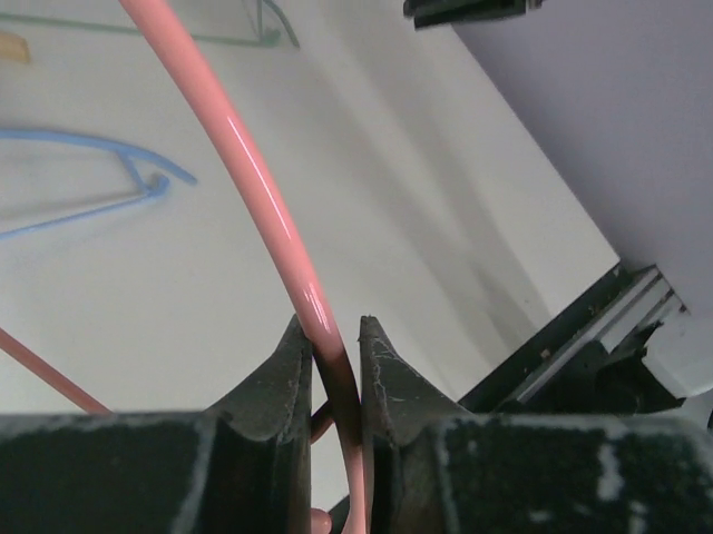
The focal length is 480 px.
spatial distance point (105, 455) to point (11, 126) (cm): 54.1
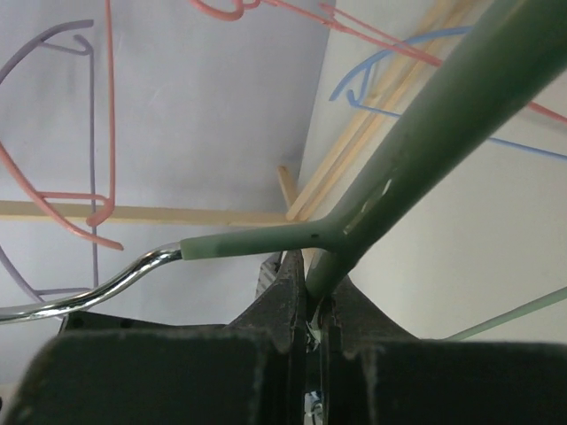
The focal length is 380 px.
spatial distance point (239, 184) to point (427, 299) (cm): 46.3
